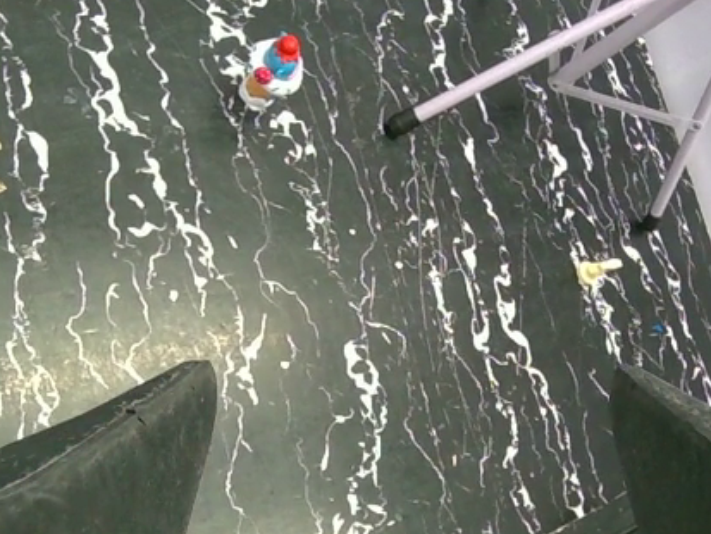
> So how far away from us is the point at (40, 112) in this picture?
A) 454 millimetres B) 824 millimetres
A
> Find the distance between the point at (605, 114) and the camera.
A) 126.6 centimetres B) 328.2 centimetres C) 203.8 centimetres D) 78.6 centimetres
D
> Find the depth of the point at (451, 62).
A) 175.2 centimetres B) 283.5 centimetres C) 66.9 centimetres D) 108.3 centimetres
C
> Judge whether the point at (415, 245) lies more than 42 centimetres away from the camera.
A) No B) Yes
B
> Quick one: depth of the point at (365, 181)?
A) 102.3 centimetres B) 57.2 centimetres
B
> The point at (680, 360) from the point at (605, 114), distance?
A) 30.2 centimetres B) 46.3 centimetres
A
